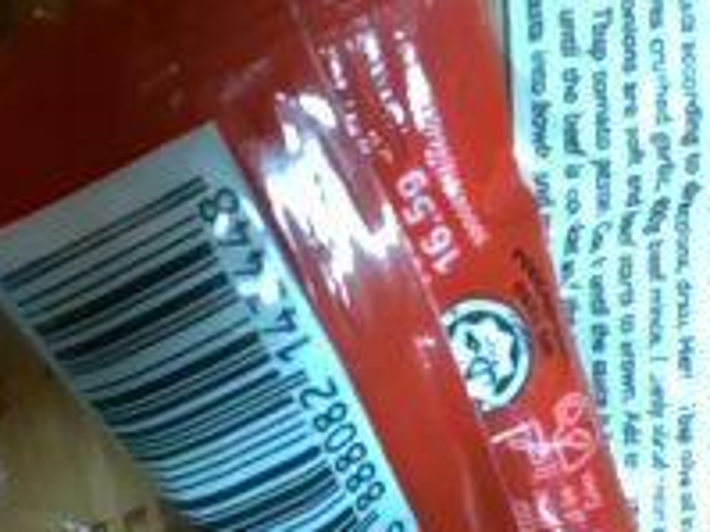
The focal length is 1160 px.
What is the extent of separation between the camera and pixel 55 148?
0.066 m

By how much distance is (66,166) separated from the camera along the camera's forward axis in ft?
0.218

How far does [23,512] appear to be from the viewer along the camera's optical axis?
7.7 centimetres

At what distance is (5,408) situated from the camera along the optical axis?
0.075 metres

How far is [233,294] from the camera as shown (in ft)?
0.226

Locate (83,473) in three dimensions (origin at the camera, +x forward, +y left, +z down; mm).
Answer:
(77, 18, 14)

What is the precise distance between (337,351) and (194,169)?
0.047 feet

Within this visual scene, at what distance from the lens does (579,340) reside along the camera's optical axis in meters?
0.080

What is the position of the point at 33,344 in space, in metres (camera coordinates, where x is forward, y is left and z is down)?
(0.071, 0.020, 0.005)

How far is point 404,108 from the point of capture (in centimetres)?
7.1

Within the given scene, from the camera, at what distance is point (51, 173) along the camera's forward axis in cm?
6.6

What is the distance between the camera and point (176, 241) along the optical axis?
0.067 metres

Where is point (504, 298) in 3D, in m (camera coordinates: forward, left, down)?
(0.076, -0.010, 0.002)

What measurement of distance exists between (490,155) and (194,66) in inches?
0.76
